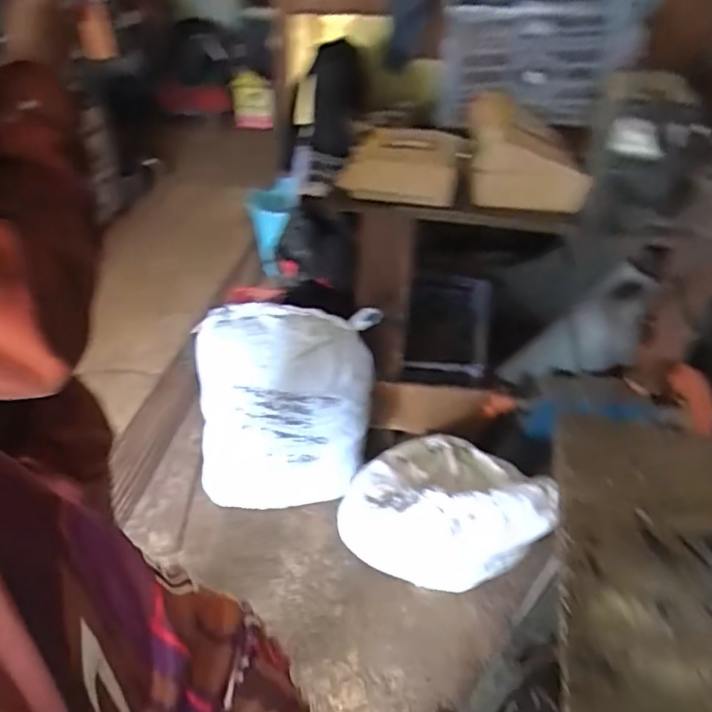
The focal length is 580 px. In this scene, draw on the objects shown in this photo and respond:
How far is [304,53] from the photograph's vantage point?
2.218 meters

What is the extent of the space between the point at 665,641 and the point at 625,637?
0.099 ft

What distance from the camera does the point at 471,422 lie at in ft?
5.065

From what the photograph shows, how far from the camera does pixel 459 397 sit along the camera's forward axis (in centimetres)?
155.7

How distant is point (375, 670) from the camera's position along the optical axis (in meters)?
1.281

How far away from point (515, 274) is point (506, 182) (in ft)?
2.149

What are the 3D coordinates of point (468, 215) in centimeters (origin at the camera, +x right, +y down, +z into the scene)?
(21.9, -27.9, 123.8)

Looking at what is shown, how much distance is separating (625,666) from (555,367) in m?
1.089

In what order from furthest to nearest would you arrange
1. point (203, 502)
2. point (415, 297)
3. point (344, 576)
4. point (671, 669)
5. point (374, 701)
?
1. point (415, 297)
2. point (203, 502)
3. point (344, 576)
4. point (374, 701)
5. point (671, 669)

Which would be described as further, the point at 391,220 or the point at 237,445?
the point at 237,445

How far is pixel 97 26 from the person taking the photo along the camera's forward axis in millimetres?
2411

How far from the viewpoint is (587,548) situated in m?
0.532

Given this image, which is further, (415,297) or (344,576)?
(415,297)

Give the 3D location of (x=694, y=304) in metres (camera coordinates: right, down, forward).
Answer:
(0.724, -0.105, 1.371)

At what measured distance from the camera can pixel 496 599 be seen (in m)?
1.396

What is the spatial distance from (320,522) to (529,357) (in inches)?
27.24

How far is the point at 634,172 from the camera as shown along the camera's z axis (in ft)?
4.026

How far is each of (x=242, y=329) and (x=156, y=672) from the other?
4.095 ft

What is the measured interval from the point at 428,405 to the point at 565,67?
3.060ft

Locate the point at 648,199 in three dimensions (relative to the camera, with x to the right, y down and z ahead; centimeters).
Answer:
(56.4, -30.0, 124.5)

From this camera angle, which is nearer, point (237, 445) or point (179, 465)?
point (237, 445)

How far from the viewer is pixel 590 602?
49.3cm

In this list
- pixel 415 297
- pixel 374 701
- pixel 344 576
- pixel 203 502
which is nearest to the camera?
pixel 374 701
